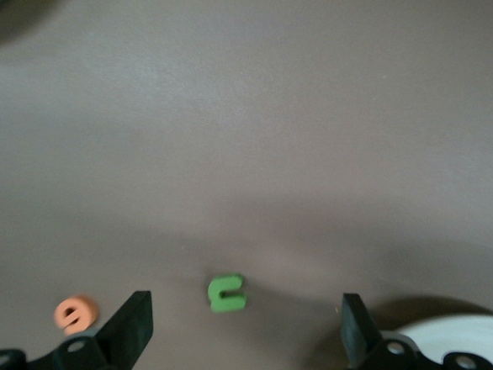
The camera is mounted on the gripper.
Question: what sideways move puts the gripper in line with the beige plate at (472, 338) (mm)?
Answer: Best guess: 144 mm to the right.

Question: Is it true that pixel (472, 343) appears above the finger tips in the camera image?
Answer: No.

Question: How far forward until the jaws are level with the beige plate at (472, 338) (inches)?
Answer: 1.7 in forward.

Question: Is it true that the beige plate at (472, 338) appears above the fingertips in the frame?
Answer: No.

